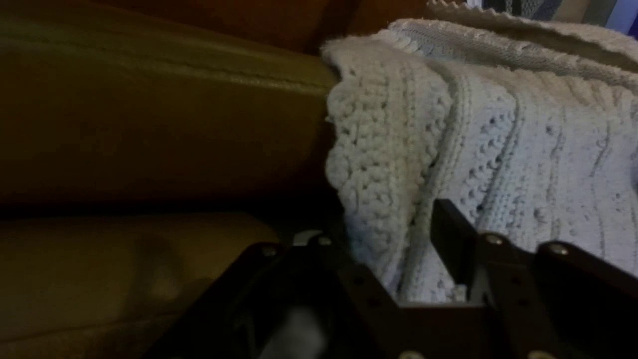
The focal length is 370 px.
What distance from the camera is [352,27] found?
3.090ft

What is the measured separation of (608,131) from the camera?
0.820 ft

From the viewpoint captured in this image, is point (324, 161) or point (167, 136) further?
point (324, 161)

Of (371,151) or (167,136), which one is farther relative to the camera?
(371,151)

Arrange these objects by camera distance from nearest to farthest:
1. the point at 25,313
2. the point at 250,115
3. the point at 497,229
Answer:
the point at 25,313 → the point at 250,115 → the point at 497,229

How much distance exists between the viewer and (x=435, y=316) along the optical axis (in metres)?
0.092

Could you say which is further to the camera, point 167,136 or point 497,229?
point 497,229

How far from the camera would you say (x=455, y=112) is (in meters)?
0.195

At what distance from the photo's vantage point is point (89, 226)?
12.7 cm

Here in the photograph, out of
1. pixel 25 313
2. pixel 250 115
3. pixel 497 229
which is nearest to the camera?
pixel 25 313

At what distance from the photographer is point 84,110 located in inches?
4.34

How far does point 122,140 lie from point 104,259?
40 mm

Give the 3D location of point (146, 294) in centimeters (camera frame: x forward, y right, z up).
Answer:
(12.0, -5.7, -3.7)

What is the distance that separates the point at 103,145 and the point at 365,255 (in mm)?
110

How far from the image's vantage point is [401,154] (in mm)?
171

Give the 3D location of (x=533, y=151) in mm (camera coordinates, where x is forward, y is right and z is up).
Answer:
(220, 128, 18)

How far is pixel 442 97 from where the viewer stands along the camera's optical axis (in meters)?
0.189

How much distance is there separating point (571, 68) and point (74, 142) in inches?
17.87

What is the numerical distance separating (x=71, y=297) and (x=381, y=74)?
5.70 inches

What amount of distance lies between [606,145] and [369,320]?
25.5 centimetres

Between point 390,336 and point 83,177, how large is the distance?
0.107m

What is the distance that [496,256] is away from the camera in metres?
0.115

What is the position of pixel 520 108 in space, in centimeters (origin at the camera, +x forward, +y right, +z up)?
(21.9, 12.0, 4.4)
